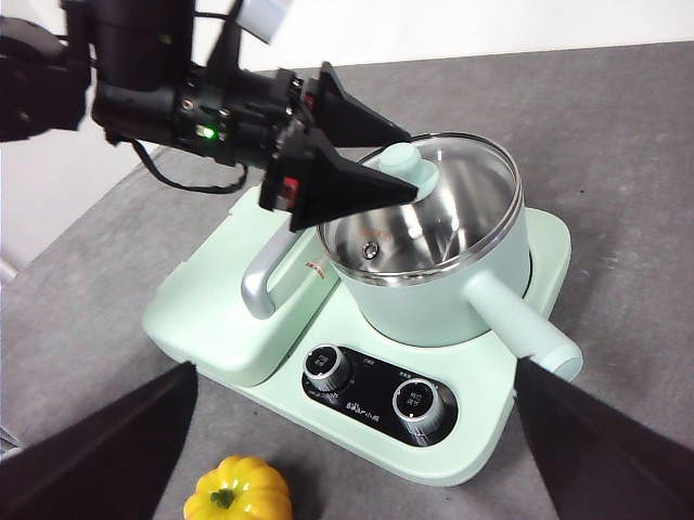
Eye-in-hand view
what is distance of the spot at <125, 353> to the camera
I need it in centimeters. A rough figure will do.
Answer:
59
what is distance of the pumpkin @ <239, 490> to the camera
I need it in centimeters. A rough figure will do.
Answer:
37
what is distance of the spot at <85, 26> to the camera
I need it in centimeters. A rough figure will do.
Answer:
27
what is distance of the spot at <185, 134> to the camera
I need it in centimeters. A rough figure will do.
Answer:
30
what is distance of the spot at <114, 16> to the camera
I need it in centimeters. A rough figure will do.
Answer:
26
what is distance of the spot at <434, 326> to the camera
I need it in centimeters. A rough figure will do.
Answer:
36
